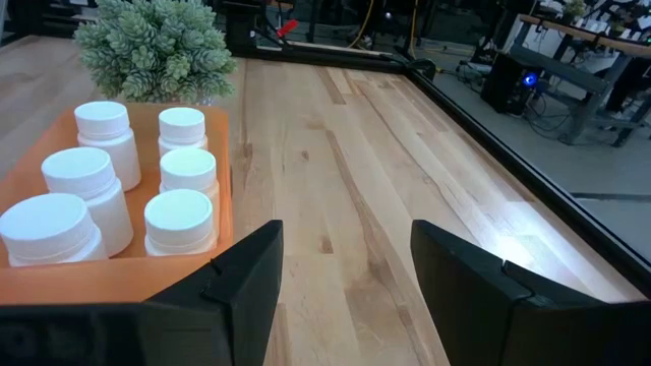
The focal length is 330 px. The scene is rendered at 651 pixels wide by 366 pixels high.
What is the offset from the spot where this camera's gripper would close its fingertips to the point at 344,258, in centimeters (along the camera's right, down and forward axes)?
(0.7, 4.5, 16.4)

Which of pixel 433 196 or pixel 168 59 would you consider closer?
pixel 168 59

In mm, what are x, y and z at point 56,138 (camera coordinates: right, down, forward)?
(-199, -32, 245)

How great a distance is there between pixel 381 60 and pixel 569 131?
307.2 centimetres

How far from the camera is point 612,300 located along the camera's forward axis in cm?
28.1

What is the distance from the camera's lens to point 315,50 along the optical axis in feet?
2.404

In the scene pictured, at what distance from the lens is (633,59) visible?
2751 mm

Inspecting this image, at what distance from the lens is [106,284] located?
0.160 metres

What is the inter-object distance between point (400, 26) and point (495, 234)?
4800 mm

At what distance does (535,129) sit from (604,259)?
3260mm

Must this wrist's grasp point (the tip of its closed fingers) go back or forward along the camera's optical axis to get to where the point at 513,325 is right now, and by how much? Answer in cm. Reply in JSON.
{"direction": "back", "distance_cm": 4.9}

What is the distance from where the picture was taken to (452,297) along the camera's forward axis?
0.082 meters

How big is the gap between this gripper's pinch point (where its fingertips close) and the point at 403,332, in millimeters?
151

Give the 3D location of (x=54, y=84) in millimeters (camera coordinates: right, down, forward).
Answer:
(-363, -131, 444)

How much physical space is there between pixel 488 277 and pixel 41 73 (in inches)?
24.05

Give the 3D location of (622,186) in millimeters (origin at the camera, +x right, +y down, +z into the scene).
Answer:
(2180, 33, 2392)

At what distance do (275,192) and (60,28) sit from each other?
0.584 meters

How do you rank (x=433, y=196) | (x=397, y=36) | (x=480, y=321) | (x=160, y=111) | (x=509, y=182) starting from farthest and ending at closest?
1. (x=397, y=36)
2. (x=509, y=182)
3. (x=433, y=196)
4. (x=160, y=111)
5. (x=480, y=321)

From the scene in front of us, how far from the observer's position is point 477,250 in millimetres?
82

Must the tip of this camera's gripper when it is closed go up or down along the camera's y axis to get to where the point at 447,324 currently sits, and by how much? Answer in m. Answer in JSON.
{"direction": "down", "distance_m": 0.018}

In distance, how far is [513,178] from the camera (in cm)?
43.3

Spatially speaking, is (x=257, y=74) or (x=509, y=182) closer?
(x=509, y=182)

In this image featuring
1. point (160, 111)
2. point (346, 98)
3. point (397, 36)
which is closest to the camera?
point (160, 111)

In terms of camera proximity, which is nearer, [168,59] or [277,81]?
[168,59]

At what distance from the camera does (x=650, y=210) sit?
2.159 meters

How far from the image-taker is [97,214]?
20.7cm

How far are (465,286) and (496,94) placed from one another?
12.404 feet
